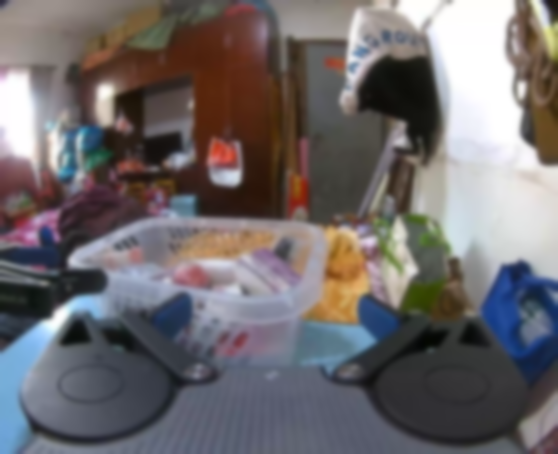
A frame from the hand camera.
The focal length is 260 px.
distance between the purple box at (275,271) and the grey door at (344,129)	2.48 metres
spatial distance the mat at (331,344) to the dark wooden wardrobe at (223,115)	2.39 metres
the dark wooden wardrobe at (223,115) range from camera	2.25 metres
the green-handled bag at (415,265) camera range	0.60 metres
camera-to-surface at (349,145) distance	2.42 metres
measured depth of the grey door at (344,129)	2.38 metres
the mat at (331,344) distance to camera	0.29 metres
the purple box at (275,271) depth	0.25 metres
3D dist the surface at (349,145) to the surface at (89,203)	2.28 metres
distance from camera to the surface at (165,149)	2.74 metres
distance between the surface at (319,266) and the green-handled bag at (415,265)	0.50 metres
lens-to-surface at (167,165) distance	2.62 metres
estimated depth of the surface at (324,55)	2.14 metres
